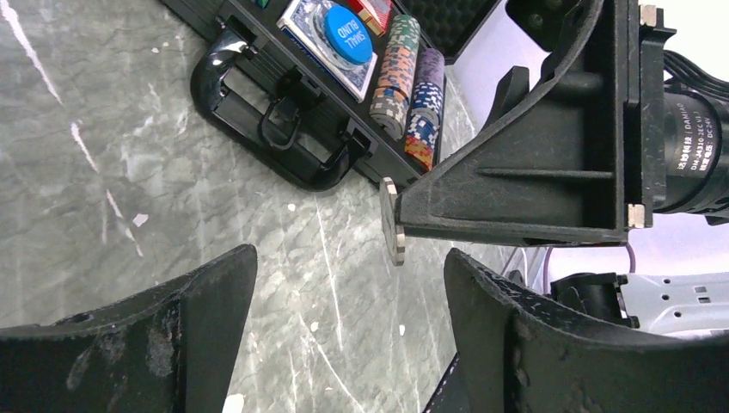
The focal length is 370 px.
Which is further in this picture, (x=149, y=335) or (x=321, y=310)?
(x=321, y=310)

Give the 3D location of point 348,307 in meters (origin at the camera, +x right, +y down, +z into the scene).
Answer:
(-0.013, 0.083, 0.314)

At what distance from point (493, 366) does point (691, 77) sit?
0.188m

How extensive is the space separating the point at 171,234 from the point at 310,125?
0.486 ft

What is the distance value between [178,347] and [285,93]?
0.237 m

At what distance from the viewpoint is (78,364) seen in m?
0.056

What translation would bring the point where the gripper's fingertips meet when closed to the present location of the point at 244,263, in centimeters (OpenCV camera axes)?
(-3.6, 0.2, -1.7)

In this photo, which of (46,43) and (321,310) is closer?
(46,43)

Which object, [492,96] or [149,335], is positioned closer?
[149,335]

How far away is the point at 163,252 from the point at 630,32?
0.253 meters

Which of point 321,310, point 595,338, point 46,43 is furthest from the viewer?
point 321,310

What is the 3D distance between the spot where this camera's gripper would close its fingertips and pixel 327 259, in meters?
0.167

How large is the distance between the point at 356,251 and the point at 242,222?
11.4 centimetres

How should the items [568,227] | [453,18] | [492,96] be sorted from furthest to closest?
[492,96] → [453,18] → [568,227]

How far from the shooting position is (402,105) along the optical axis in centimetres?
34.0

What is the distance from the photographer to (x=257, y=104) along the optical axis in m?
0.304

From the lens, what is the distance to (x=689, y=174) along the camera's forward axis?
159mm

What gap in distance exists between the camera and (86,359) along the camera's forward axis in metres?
0.058

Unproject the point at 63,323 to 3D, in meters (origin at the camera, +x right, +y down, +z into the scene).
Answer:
(-0.058, 0.022, 0.071)

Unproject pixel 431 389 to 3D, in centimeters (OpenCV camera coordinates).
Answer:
(6.6, 17.6, 36.1)

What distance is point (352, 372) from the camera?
297 mm

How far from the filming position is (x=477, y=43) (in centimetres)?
68.1

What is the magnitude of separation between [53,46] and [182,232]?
0.126 metres

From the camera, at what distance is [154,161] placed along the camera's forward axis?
0.231 metres

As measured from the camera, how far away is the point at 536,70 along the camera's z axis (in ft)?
2.116

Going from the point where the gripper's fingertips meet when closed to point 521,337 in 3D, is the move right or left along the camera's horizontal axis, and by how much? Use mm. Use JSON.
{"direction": "right", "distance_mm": 39}

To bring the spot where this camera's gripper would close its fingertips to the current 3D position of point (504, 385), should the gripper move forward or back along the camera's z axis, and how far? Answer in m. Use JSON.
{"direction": "back", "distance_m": 0.064}
